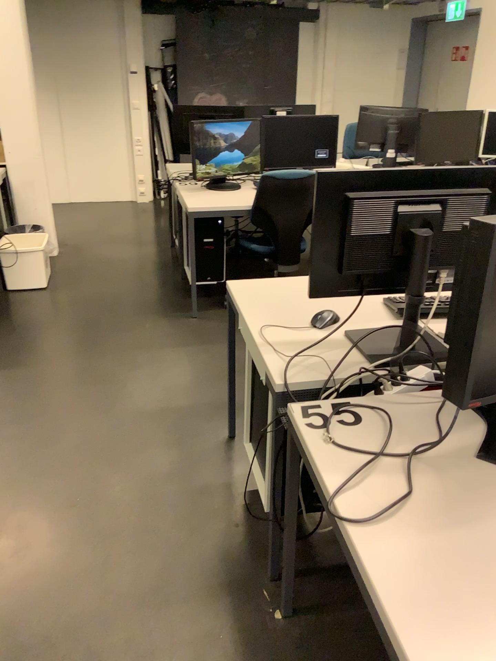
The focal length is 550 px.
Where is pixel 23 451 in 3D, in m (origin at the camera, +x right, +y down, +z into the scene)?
(-0.94, 0.54, 2.31)

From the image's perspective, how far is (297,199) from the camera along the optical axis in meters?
3.20

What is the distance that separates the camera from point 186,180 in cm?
392

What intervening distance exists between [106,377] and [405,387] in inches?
72.5

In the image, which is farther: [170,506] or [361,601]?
[170,506]

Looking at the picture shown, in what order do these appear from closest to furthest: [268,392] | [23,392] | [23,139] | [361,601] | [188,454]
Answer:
[268,392]
[361,601]
[188,454]
[23,392]
[23,139]

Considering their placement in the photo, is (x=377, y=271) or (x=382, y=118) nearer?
(x=377, y=271)

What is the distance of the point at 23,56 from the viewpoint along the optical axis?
13.9ft

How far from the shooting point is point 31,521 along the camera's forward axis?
196 cm

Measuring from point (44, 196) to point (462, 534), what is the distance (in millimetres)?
4384

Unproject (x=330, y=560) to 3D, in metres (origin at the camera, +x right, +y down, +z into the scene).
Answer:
(0.27, 0.77, 1.79)

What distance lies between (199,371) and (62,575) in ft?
4.45

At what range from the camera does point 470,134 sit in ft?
13.2

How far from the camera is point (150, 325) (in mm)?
3469

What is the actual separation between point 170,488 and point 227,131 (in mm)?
2501

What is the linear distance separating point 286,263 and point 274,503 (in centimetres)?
201

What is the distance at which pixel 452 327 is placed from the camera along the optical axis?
1.03m

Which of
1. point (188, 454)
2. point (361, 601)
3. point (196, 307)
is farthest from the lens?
point (196, 307)

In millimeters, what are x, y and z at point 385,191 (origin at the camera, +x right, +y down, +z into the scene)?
(365, -350, 1453)

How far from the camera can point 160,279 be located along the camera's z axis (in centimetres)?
425

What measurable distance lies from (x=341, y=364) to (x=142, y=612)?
95cm

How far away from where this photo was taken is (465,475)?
1118 mm
